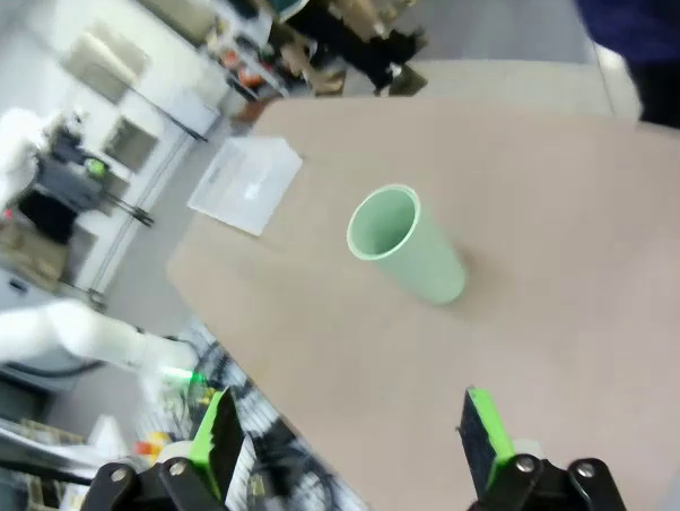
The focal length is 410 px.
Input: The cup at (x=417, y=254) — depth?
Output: 0.413 metres
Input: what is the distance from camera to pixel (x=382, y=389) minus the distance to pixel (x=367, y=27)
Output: -1.649 metres
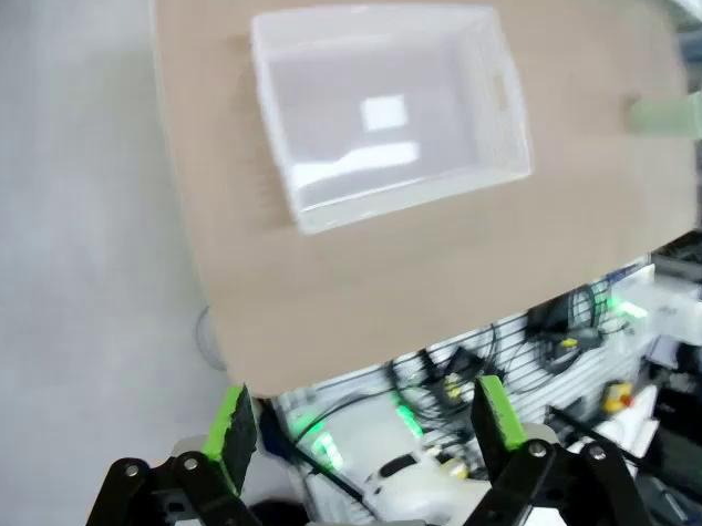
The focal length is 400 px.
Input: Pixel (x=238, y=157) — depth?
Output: 0.397 metres
